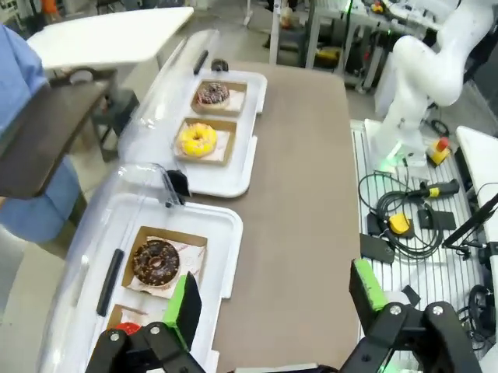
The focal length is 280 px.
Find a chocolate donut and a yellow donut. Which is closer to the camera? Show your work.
Chocolate donut: pixel (156, 259), depth ≈ 49.5 cm
Yellow donut: pixel (198, 137), depth ≈ 67.0 cm
Comparison: 49.5 < 67.0
Closer: chocolate donut
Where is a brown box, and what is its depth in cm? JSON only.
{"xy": [239, 87], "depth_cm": 80.2}
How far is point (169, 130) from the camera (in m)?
0.474
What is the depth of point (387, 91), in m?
2.009
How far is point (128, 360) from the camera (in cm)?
8.3
